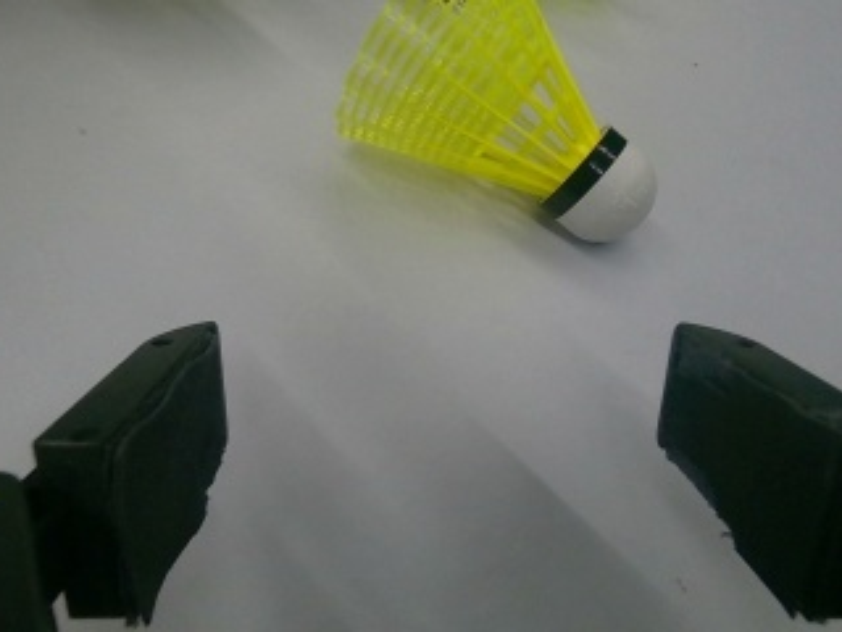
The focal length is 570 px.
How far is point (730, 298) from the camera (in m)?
0.154
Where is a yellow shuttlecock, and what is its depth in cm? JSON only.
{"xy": [461, 98], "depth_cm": 13.5}
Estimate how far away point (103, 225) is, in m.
0.144
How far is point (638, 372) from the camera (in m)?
0.137
